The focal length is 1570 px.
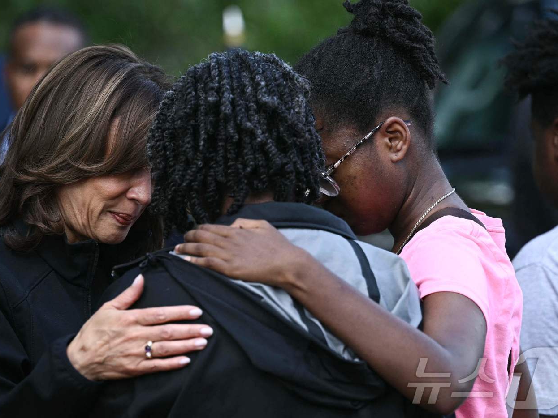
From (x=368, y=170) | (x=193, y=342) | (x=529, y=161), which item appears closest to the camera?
(x=193, y=342)

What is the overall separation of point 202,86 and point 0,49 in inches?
511

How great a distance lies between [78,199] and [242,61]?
3.97 ft

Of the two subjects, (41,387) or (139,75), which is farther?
(139,75)

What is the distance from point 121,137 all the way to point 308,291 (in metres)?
1.47

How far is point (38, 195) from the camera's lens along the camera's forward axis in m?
4.85

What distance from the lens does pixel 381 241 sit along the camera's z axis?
966 cm

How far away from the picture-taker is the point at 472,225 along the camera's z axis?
424 cm

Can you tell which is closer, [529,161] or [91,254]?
[91,254]

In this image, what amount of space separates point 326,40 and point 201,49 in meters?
12.6

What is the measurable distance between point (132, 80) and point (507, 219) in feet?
19.8

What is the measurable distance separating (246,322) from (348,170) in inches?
48.7

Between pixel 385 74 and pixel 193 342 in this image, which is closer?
pixel 193 342

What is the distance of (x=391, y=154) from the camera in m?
4.59

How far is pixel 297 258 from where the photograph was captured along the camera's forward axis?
3483mm

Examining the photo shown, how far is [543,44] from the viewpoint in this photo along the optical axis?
21.5 ft

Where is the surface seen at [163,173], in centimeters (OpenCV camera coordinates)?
(-29, -9, 394)

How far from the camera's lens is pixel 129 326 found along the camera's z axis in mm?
3598

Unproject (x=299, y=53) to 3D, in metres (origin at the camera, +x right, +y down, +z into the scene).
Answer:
(0.08, -0.60, 6.04)

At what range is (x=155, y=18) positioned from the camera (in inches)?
660

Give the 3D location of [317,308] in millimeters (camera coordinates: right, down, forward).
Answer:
(84, 220, 3467)

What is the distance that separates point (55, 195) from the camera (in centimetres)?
494

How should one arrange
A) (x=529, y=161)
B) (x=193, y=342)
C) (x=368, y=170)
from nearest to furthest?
(x=193, y=342)
(x=368, y=170)
(x=529, y=161)
